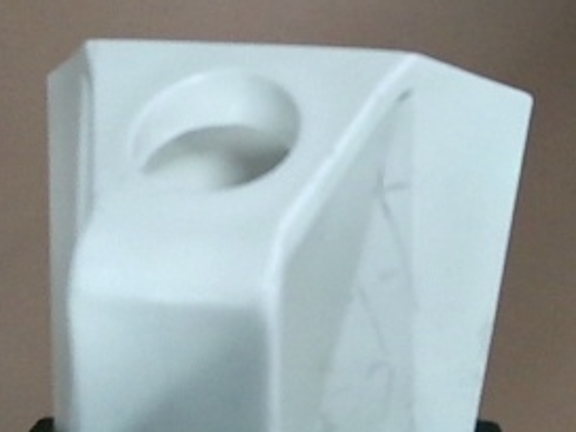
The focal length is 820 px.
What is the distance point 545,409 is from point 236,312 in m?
0.577

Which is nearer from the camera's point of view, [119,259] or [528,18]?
[119,259]

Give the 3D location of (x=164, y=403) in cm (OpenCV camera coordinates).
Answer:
(-1.4, 2.1, 9.5)

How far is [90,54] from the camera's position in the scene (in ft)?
0.368

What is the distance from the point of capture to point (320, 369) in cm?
10.9

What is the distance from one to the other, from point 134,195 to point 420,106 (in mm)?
42

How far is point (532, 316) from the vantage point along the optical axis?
24.07 inches

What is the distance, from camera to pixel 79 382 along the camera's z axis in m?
0.094

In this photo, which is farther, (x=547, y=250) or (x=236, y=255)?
(x=547, y=250)

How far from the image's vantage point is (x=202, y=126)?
11.1 centimetres

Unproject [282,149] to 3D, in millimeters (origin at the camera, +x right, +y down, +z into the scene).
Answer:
(-1, -9, 107)

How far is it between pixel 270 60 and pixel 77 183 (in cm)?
3.1

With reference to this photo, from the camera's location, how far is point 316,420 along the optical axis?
11.3 centimetres

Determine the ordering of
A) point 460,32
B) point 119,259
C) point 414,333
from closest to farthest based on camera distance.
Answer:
1. point 119,259
2. point 414,333
3. point 460,32

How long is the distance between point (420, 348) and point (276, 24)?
46.4 centimetres

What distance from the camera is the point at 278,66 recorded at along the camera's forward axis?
4.35 inches

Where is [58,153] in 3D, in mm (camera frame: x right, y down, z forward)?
(-32, -9, 117)

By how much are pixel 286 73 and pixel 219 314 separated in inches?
1.44

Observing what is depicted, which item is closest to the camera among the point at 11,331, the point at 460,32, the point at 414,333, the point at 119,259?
the point at 119,259

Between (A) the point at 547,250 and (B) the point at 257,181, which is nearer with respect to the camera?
(B) the point at 257,181

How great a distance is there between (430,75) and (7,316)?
18.22 inches

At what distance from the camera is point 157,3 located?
0.544 m

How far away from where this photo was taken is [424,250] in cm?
12.1
